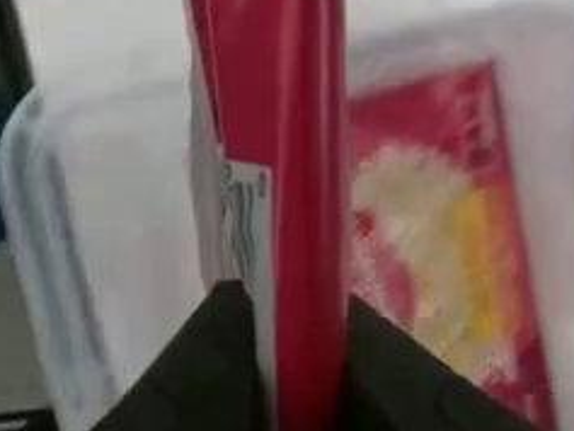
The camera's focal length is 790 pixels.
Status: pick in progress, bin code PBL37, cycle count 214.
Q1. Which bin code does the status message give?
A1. The bin code is PBL37.

Q2. Checking: how far is point <524, 153> from my camera right now? Round it.
A2. Around 37cm.

Q3. Not the pixel distance, the real one: how far is point <3, 405> from the red bag near <284, 282>? Round it.
A3. Best guess: 128cm.

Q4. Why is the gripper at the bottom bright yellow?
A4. It isn't yellow; it's black.

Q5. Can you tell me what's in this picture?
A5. A dark gripper holds a shiny red packet over a pale, translucent-looking tray or bin, where another red packet with a cream and yellow picture lies.

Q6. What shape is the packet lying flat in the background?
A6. Roughly rectangular.

Q7. Looking at this photo, would you say point <131, 422> is nearer to the camera than point <458, 221>? True or false?
A7. true

Q8. camera to the red bag near <284, 282> distance pls
Round it.
A8. That's 8cm.

